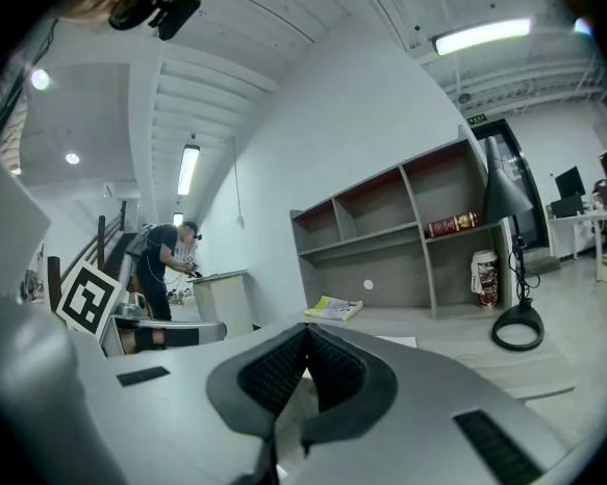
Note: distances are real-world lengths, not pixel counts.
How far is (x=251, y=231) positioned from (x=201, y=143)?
5.368 feet

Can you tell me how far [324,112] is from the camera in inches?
33.22

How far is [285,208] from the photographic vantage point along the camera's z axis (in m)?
1.14

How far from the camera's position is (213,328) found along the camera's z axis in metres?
0.16

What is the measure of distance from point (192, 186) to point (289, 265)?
2.92 metres

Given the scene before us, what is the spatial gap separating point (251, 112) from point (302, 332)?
2274 millimetres

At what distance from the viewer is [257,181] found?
1.42m

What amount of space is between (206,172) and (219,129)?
38.81 inches

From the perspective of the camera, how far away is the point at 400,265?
1.969 ft

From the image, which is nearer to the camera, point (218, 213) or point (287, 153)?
point (287, 153)

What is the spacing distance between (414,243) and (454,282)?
8.77 inches

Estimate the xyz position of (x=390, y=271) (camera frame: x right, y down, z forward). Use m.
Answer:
(0.388, 0.126, 0.632)

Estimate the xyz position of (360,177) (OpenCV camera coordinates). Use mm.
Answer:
(282, -326, 722)

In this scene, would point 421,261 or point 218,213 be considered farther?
point 218,213

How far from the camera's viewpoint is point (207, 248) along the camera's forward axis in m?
2.99

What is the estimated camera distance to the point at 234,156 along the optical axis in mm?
1850

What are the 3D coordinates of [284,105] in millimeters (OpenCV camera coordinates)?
(-172, -1193, 1121)

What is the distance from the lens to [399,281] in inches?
23.78

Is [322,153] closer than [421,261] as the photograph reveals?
No

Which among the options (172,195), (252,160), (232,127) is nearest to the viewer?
(252,160)

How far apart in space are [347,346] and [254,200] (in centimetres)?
155.8

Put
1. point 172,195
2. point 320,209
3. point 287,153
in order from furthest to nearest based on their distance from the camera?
1. point 172,195
2. point 287,153
3. point 320,209

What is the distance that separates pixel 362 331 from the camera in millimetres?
483
